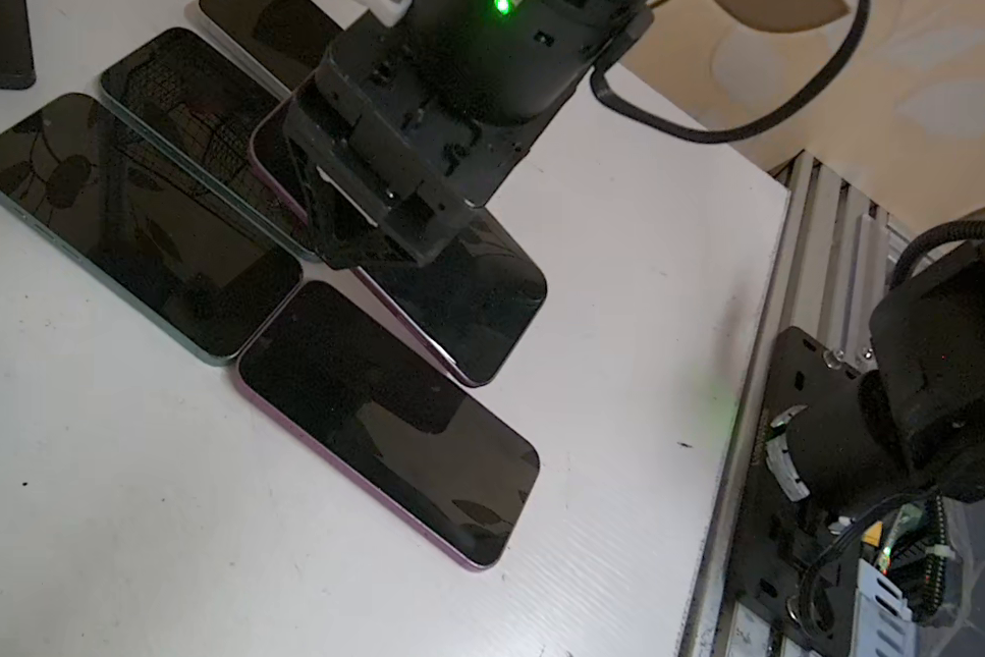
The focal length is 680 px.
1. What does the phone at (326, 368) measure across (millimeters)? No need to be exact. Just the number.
66
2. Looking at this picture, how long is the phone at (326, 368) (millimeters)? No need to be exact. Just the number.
145
